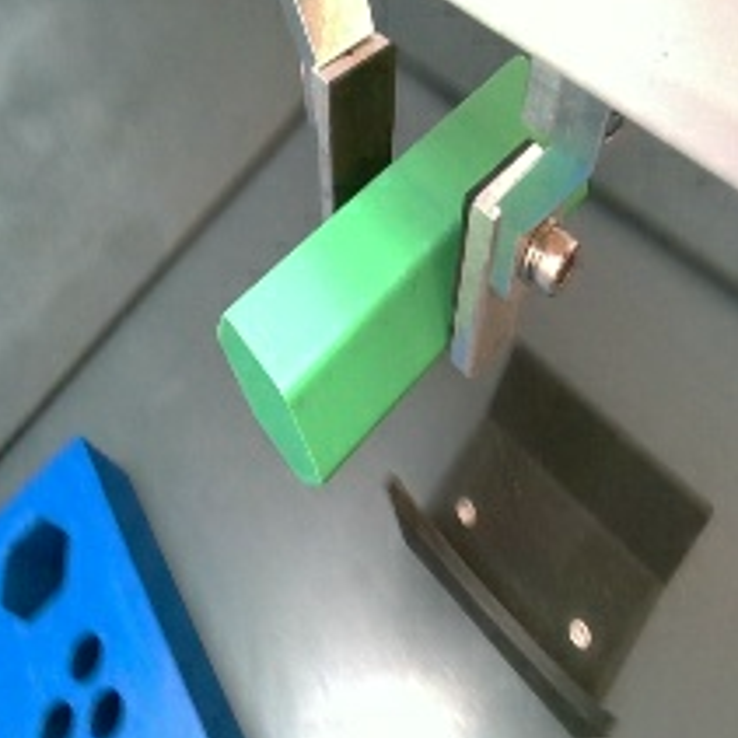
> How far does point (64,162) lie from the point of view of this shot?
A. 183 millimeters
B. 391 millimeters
B
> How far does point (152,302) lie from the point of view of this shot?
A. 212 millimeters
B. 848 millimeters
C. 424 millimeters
C
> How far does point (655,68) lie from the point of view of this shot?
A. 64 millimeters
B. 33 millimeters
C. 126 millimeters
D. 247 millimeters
A
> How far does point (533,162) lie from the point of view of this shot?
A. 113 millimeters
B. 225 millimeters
A
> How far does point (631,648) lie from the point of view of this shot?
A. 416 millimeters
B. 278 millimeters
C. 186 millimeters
B
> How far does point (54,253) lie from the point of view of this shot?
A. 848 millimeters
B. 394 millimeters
B
